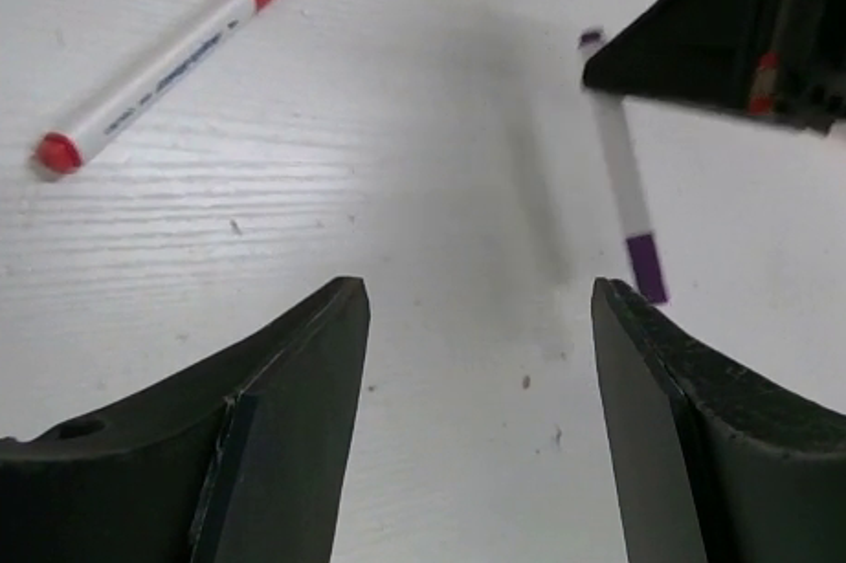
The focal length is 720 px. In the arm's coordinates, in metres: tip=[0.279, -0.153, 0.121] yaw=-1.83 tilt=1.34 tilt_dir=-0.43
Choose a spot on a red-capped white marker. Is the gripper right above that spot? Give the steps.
Red-capped white marker: pixel (171, 66)
Spot straight below the gripper: (281, 375)
Offset right in the image ~ -0.052 m
Offset up in the image ~ 0.095 m
Image right, in the arm's axes = (cos(yaw), sin(yaw)) = (cos(-1.83), sin(-1.83)) = (-0.256, -0.967)
Image up, in the arm's axes = (-sin(yaw), cos(yaw)) = (0.967, -0.256)
Move = offset right * image right + offset up * image up = -0.052 * (-0.256, -0.967) + 0.095 * (0.967, -0.256) = (0.105, 0.026) m
Target = tip + move = (0.279, -0.153) + (0.105, 0.026) = (0.384, -0.127) m
Distance to move = sqrt(0.105**2 + 0.026**2) = 0.108 m
Lined up (within 0.02 m)? 0.108 >= 0.02, so no
